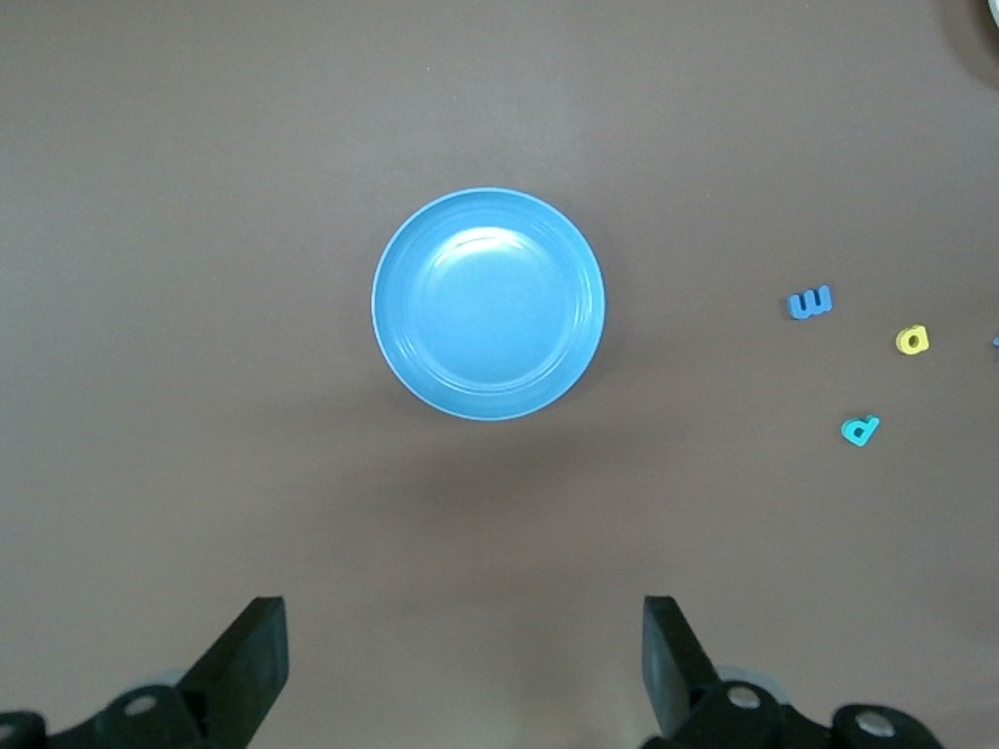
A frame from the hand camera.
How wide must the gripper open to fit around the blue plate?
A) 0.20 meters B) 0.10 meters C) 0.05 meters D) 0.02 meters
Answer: A
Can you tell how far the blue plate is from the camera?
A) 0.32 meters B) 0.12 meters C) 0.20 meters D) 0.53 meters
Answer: D
